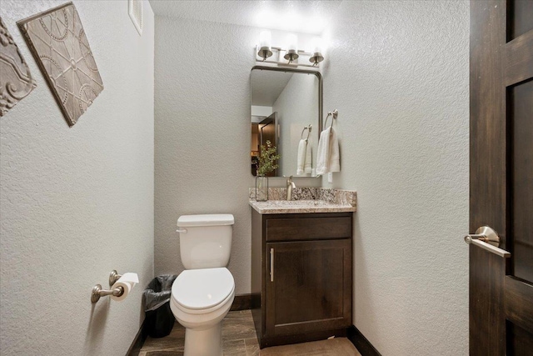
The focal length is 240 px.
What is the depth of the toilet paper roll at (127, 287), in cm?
101.0
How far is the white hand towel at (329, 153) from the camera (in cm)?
187.4
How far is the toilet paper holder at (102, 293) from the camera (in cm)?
97.0
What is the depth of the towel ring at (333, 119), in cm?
195.2
